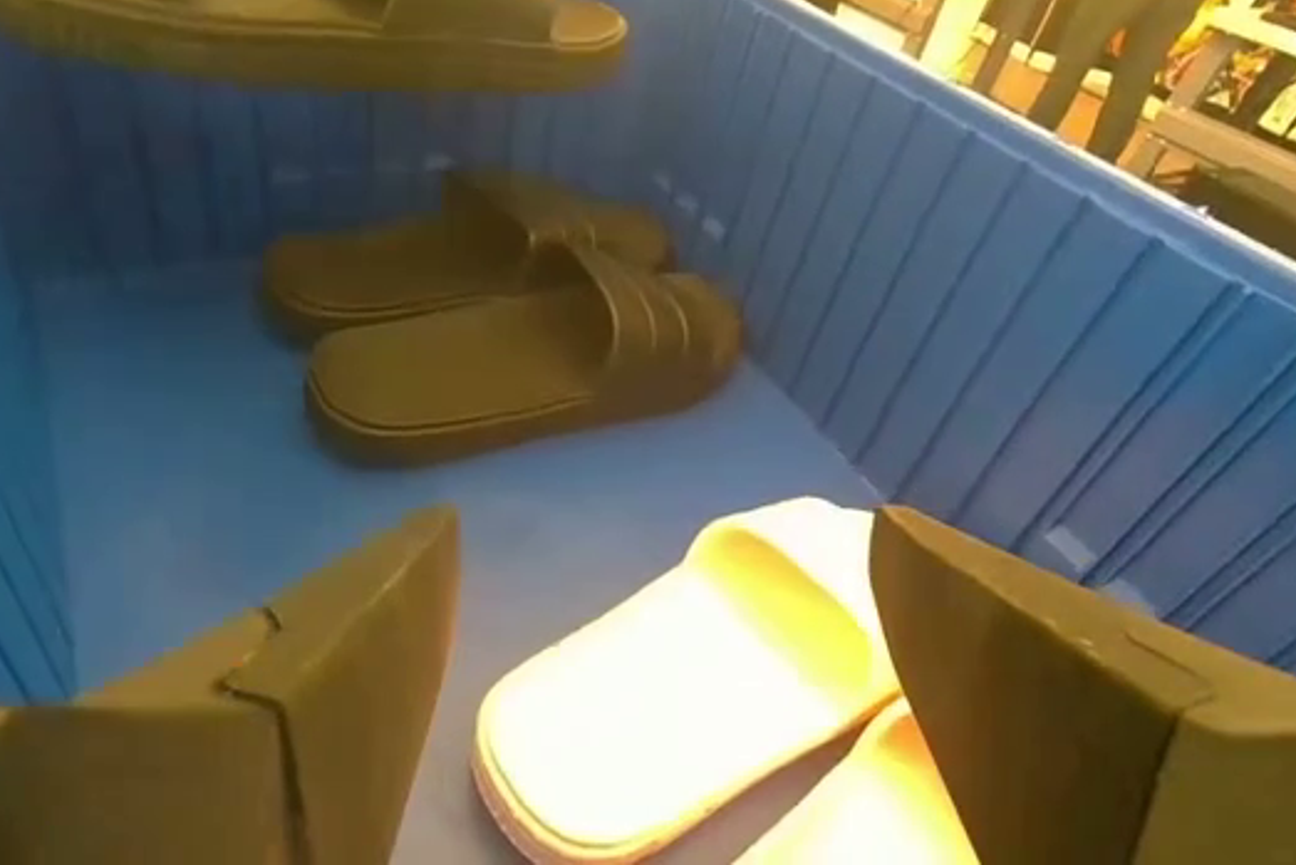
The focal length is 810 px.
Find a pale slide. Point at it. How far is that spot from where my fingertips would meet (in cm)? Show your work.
Where the fingertips would meet: pixel (675, 552), depth ≈ 10.9 cm
Pale slide: pixel (729, 667), depth ≈ 31.7 cm
Ahead = object depth - fingertip depth = 31.7 - 10.9 = 20.8 cm
Right of the fingertips ≈ 4.2 cm
Down from the fingertips ≈ 8.1 cm
Total distance = √(ahead² + right² + down²) = √(20.8² + 4.2² + 8.1²) = 22.7 cm
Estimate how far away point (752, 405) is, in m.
0.48
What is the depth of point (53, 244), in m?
0.44
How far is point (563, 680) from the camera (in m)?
0.30
